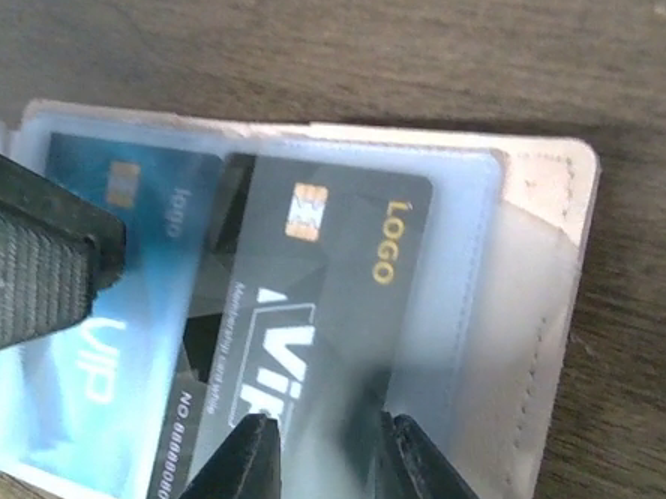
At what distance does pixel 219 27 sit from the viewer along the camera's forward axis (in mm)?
149

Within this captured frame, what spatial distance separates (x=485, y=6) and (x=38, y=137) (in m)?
0.116

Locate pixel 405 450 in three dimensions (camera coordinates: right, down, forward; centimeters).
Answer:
(1.0, 2.7, 8.0)

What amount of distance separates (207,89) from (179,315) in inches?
2.30

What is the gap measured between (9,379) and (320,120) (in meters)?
0.105

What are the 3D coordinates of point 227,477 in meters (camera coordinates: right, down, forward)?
(-0.013, 0.028, 0.071)

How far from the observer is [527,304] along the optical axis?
9.8 cm

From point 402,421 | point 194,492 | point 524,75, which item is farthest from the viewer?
point 524,75

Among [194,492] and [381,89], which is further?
[381,89]

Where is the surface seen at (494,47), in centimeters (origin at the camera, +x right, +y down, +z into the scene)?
(3.3, -4.1, 11.8)

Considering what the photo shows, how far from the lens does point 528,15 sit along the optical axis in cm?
11.6

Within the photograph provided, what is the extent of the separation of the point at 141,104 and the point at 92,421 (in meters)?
0.084

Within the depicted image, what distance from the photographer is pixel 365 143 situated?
0.381 ft

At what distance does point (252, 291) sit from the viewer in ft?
0.408

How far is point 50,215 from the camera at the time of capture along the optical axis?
124 mm

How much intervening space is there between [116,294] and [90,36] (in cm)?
8.1

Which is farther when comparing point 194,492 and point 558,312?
point 558,312

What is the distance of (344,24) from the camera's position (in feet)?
0.438

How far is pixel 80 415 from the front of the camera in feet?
0.472

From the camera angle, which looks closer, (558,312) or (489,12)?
(558,312)

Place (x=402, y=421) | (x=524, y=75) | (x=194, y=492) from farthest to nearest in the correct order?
(x=524, y=75), (x=402, y=421), (x=194, y=492)

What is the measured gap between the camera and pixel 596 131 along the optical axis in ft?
0.358

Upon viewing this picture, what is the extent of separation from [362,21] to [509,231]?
63 mm
